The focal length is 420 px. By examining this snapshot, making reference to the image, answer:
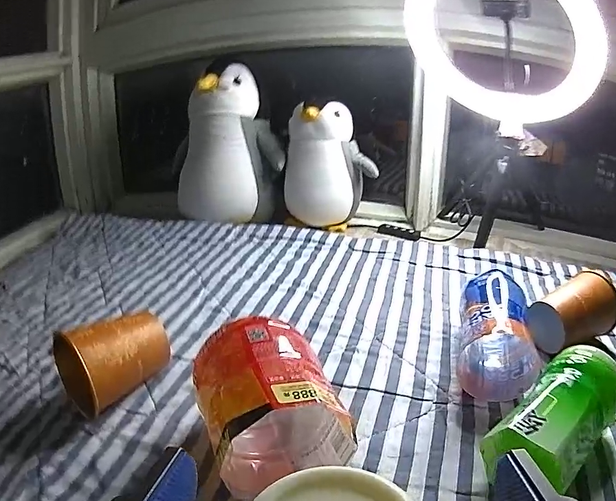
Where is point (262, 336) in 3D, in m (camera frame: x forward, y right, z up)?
(0.252, -0.027, -0.052)

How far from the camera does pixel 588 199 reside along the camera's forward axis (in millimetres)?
633

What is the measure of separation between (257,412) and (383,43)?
63.7 cm

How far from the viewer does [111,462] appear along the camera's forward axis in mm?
251

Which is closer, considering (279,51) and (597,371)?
(597,371)

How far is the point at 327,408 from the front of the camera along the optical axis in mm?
203

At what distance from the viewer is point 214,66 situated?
0.662 m

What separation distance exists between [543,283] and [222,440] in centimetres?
45.9

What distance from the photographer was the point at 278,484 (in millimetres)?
137

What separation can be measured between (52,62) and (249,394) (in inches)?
35.19

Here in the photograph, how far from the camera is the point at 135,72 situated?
0.829 m

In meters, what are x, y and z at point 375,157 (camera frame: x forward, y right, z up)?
(0.745, 0.118, 0.169)

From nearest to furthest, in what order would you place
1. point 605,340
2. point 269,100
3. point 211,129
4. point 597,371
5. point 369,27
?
point 597,371 < point 605,340 < point 369,27 < point 211,129 < point 269,100

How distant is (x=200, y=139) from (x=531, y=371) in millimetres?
604

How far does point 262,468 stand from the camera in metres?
0.198

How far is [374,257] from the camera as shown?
567mm

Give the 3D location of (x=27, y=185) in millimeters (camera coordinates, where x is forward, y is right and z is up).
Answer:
(788, -620, 176)

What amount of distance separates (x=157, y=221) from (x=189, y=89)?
293 millimetres

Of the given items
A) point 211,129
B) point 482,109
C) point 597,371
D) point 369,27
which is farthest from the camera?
point 211,129

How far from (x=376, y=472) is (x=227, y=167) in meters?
0.546

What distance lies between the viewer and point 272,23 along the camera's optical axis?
65.2 centimetres

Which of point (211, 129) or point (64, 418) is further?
point (211, 129)

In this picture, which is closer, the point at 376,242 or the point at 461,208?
the point at 376,242
